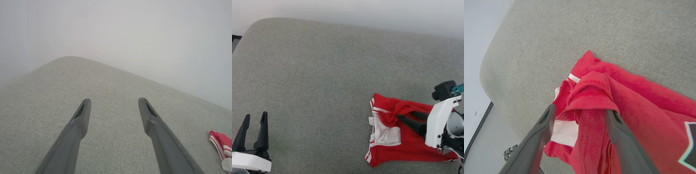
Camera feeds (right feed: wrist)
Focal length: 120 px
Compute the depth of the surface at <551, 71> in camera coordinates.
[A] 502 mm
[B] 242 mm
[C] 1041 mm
B
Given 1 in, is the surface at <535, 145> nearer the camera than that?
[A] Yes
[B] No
B
